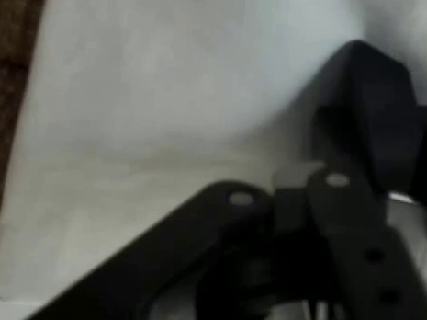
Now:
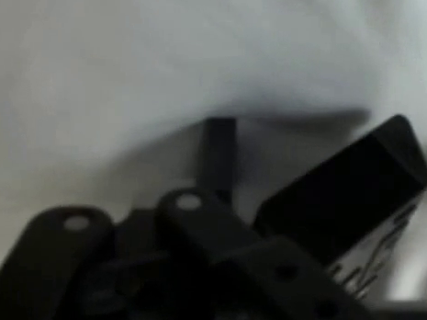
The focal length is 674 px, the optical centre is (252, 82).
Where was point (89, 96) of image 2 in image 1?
[203, 72]
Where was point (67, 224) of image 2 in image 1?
on the gripper
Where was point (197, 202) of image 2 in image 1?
on the gripper
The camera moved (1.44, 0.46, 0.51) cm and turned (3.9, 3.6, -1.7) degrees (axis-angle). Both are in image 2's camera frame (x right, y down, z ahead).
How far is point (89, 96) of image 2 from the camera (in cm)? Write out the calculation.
Match in image 1: (203, 72)
Lens distortion: small
Corrected for the turn = (203, 72) rotated by (-3.9, -3.6, 1.7) degrees = (160, 116)
Disparity in x = 160 − 89 = 71 px
Pixels from centre = 160 − 252 = -92 px
Depth = (focal length × move right − pixels from centre × move ahead) ÷ disparity = (674 × 1.44 − (-92) × 0.51) ÷ 71 = (970.56 − (-46.92)) ÷ 71 = 1017.48 ÷ 71 = 14.3 cm
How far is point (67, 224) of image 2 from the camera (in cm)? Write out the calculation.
Match in image 1: it moves with the camera, so can't triangulate
Estimated depth ≈ 11.1 cm
